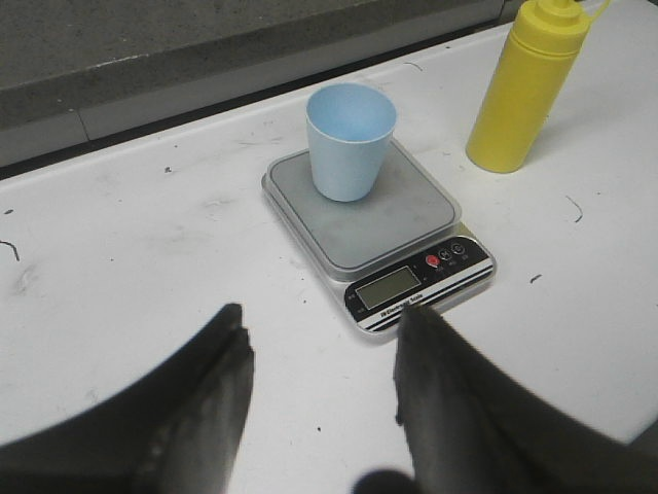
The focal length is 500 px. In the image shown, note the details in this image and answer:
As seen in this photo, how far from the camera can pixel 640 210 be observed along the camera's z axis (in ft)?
1.729

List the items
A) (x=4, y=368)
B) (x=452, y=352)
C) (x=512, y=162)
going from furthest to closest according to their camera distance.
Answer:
(x=512, y=162), (x=4, y=368), (x=452, y=352)

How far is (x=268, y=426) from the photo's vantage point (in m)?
0.364

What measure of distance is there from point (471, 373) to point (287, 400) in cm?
31.2

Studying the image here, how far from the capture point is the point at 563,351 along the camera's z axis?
417 millimetres

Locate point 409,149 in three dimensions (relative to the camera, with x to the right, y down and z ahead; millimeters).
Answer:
(89, -83, 564)

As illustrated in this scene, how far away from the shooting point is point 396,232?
0.440m

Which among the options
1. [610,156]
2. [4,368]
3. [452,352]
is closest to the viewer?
[452,352]

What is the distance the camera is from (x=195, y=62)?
0.516m

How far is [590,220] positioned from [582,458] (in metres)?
0.506

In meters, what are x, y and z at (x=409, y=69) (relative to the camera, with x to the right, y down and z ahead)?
(0.105, -0.203, 0.666)

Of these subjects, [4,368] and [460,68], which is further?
[460,68]

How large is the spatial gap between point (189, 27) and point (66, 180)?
0.196 m

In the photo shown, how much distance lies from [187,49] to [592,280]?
17.44 inches

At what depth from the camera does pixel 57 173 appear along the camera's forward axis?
506 mm

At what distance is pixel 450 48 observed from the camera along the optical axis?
0.705 meters

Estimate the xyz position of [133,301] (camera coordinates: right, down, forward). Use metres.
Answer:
(-0.163, 0.064, 0.421)

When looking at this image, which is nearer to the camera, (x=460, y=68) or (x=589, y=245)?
(x=589, y=245)

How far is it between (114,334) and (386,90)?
1.382 ft

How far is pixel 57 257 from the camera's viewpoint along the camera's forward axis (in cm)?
44.3

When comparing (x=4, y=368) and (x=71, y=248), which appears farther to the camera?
(x=71, y=248)

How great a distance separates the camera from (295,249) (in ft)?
1.528
